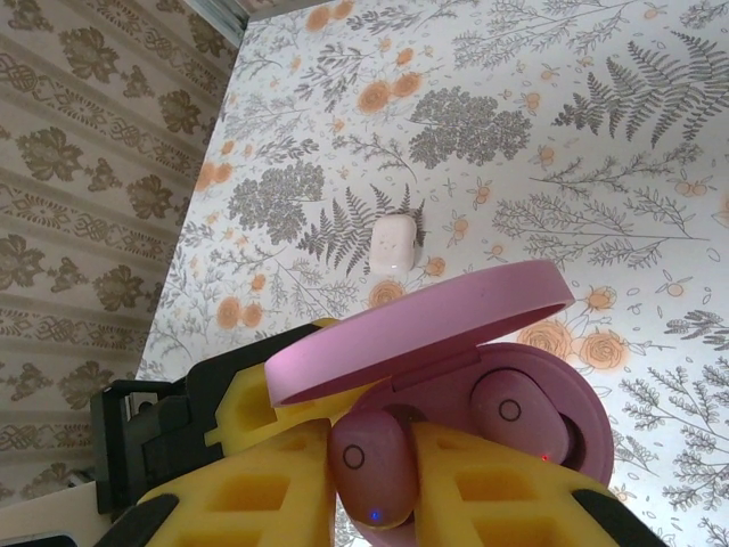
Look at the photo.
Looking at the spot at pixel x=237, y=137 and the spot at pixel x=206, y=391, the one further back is the spot at pixel x=237, y=137.
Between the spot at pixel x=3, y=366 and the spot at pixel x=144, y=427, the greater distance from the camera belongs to the spot at pixel x=3, y=366.
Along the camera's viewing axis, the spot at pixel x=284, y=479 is 7.0 cm out.
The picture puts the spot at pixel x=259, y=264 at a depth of 53.2 cm.
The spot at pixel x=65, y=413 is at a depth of 60.2 cm.
